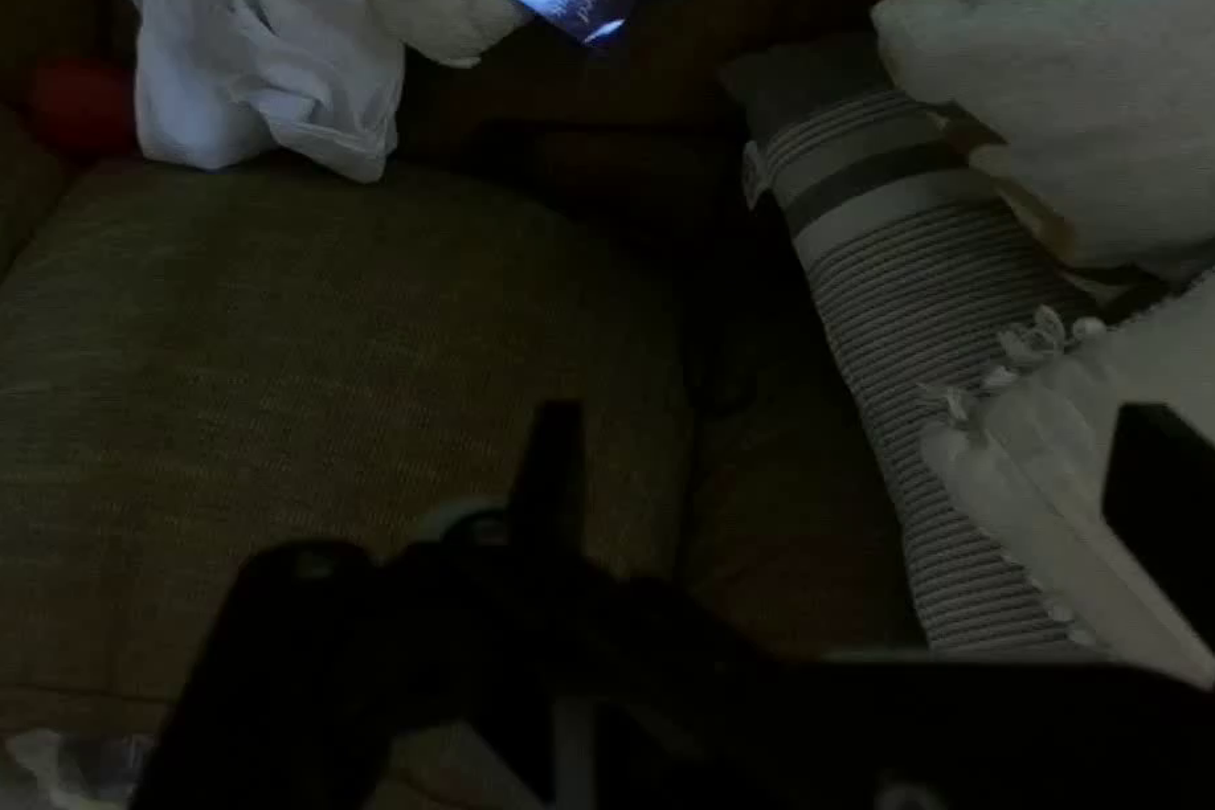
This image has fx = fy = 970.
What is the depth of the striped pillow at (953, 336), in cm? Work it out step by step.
Actual span ≈ 15.9 cm
Edges: (844, 381), (1076, 287)
Span in pixels = sqrt((1076 - 844)^2 + (381 - 287)^2) = 250 px
Distance = focal length * actual span / span in pixels = 970 * 15.9 / 250 = 61.7 cm
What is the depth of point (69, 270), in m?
0.678
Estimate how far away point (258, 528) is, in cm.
57.9
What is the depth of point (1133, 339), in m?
0.465
